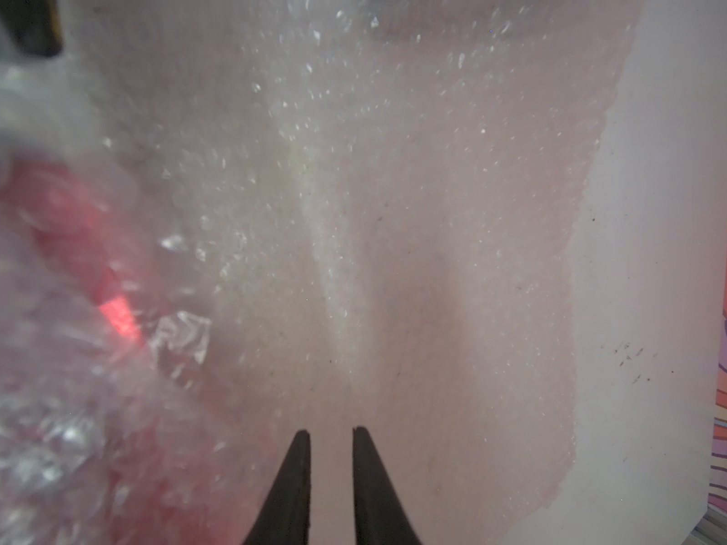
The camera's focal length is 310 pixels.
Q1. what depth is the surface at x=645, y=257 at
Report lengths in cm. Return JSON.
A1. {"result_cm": 27.0}

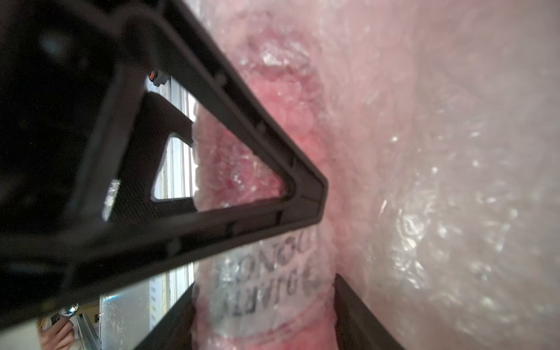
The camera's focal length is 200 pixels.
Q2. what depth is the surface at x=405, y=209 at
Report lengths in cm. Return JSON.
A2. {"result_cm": 8.3}

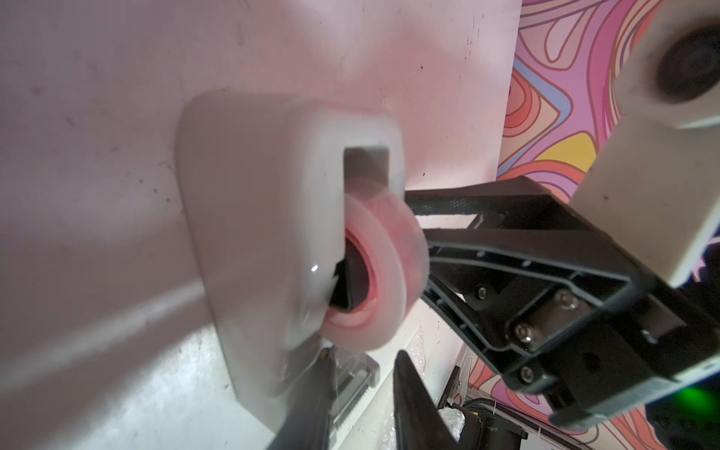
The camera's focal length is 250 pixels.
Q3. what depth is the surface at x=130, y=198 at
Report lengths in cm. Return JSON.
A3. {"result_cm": 6.6}

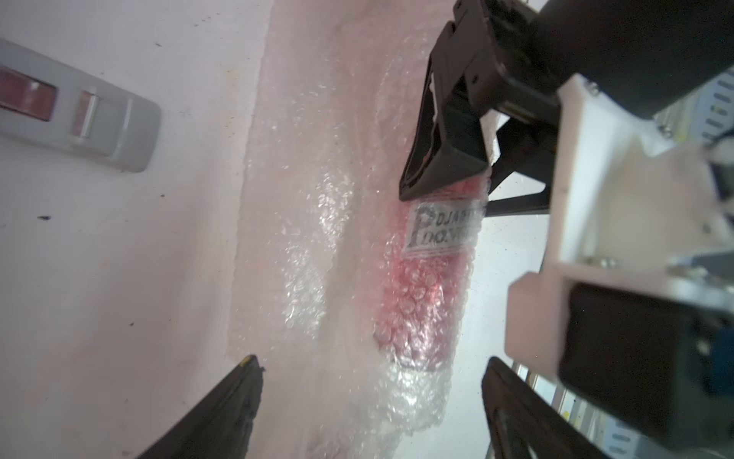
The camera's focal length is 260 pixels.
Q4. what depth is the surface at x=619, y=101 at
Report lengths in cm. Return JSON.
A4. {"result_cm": 7.9}

